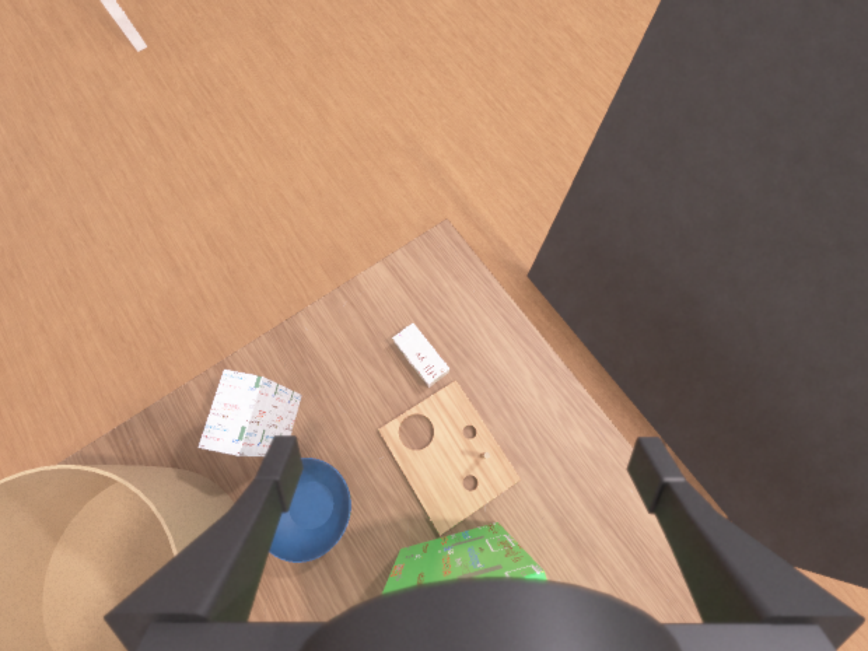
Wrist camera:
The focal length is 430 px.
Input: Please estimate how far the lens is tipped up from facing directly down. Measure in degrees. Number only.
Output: 18
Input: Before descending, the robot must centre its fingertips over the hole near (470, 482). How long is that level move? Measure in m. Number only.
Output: 0.042
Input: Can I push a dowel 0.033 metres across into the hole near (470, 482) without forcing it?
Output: no
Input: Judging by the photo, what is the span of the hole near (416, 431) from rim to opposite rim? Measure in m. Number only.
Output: 0.044
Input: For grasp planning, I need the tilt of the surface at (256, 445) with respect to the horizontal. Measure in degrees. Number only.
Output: 90
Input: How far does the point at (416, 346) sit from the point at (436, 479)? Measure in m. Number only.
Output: 0.162
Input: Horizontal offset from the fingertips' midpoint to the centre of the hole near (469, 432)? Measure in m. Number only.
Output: 0.043
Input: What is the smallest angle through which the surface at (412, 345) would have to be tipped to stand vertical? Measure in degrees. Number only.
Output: 89
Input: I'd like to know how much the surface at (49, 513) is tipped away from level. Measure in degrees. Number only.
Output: 87
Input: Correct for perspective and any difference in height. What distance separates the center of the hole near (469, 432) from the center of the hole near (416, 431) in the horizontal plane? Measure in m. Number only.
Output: 0.066
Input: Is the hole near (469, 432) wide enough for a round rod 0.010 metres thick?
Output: yes
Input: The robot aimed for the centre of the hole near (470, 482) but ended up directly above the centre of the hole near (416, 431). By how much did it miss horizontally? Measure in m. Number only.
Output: 0.088
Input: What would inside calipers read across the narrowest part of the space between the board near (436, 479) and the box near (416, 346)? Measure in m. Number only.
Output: 0.011
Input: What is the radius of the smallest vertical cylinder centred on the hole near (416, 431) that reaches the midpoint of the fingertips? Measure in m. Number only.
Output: 0.046
